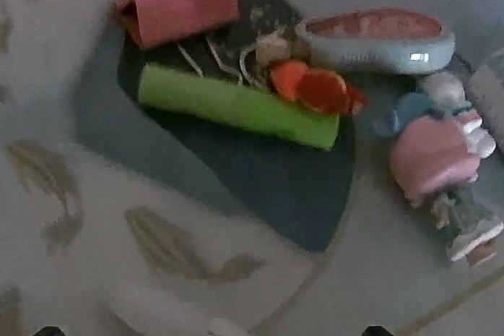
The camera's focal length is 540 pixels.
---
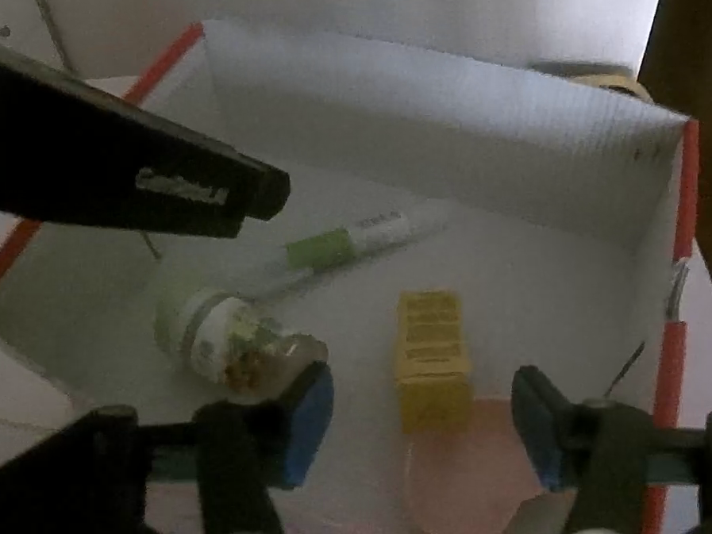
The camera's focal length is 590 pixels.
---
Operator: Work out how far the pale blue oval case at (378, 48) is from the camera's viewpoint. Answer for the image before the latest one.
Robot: About 8.4 in
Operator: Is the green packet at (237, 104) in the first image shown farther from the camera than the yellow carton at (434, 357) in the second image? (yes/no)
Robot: No
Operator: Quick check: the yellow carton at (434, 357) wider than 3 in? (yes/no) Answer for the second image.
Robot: No
